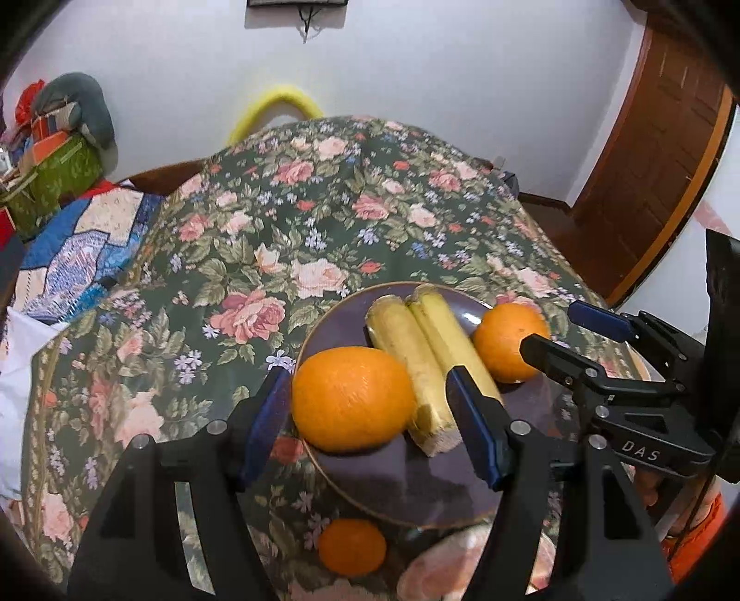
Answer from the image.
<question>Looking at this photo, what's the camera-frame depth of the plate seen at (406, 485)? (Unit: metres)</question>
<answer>approx. 0.147 metres</answer>
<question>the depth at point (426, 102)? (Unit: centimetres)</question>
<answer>approx. 112.8 centimetres</answer>
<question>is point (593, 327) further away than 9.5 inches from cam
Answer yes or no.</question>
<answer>no</answer>
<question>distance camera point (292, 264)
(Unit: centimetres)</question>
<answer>approx. 27.4 centimetres</answer>
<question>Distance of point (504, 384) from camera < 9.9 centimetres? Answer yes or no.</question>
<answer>no</answer>
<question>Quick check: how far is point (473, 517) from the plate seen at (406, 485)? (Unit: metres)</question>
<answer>approx. 0.048 metres</answer>
